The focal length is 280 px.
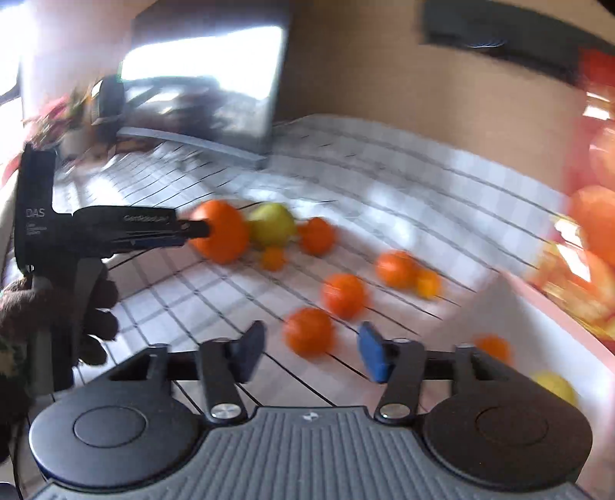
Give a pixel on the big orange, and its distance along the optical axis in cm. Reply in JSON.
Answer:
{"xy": [225, 231], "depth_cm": 31.5}

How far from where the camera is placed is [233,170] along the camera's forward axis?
0.55 m

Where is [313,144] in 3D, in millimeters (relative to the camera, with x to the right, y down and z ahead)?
(6, -187, 439)

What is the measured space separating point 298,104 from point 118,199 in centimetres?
36.3

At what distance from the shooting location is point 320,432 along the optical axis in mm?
51

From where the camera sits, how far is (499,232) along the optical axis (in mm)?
326

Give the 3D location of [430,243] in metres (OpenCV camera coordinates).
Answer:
(0.149, -0.020, 0.333)

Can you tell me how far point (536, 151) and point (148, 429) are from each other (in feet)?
1.37

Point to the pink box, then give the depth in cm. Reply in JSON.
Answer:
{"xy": [538, 308], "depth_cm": 22.9}

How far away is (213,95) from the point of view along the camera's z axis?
406 mm

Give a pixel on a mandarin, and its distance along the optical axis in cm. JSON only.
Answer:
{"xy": [308, 332], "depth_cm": 22.2}

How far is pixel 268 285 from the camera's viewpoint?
12.49 inches

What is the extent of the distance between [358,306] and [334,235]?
0.12m

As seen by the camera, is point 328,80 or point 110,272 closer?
point 110,272

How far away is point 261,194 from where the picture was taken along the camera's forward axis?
468mm

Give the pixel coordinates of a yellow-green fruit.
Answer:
(555, 387)

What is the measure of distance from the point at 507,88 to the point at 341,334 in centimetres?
36.1

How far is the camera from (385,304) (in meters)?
0.31

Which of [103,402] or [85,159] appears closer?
[103,402]

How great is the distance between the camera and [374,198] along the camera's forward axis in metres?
0.37

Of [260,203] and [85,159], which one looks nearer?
[260,203]
